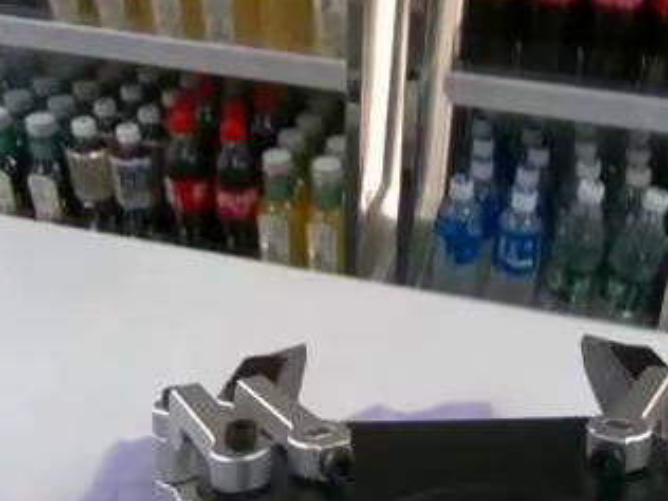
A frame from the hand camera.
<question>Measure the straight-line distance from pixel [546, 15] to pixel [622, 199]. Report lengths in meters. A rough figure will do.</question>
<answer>0.26 m</answer>
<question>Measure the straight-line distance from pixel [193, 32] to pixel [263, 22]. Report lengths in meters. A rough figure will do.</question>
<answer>0.09 m</answer>
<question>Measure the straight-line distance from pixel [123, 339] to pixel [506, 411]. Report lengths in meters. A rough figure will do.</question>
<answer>0.17 m</answer>
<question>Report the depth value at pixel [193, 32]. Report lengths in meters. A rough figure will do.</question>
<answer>0.90 m</answer>
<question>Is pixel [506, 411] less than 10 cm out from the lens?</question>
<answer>no</answer>
